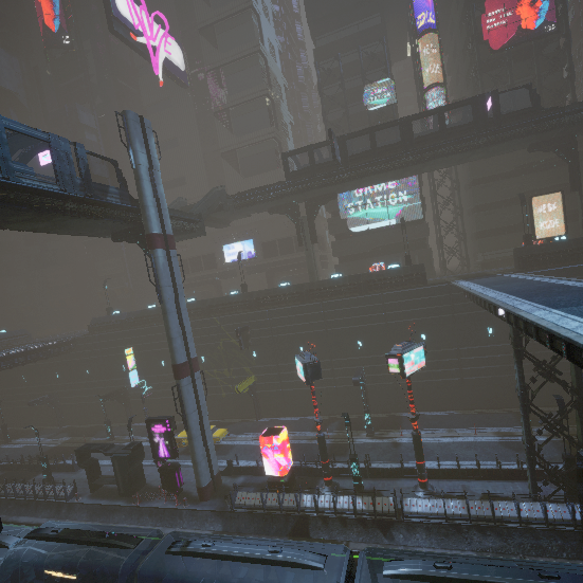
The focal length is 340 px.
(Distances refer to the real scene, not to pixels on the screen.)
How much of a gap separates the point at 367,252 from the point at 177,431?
3149 cm

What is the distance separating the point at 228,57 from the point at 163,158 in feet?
58.0

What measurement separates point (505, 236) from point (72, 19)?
74.1 meters

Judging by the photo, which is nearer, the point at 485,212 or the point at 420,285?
the point at 420,285

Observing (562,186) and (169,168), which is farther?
(169,168)

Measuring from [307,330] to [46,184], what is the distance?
78.6ft

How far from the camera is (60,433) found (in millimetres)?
44528

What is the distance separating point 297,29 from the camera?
3080 inches

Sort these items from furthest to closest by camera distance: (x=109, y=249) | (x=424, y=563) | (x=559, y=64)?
(x=109, y=249), (x=559, y=64), (x=424, y=563)

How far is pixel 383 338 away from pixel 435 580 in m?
23.8

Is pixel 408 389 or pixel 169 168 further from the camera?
pixel 169 168

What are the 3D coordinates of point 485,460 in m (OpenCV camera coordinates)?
(13.51, 11.81, 22.52)

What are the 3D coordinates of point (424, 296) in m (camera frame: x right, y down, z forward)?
(12.45, 0.56, 31.02)

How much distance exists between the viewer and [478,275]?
31.2 meters

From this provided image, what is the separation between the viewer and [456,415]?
97.8 ft

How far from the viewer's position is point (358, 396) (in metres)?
33.8

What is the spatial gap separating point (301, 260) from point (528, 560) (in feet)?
132

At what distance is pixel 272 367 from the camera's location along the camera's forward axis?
36.4 m

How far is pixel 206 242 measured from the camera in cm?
5507

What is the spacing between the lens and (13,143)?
20173mm

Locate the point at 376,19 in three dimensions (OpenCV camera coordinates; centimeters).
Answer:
(1020, -3227, 4157)

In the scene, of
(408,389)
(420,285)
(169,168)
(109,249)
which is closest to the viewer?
(408,389)

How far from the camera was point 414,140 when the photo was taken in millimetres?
30700
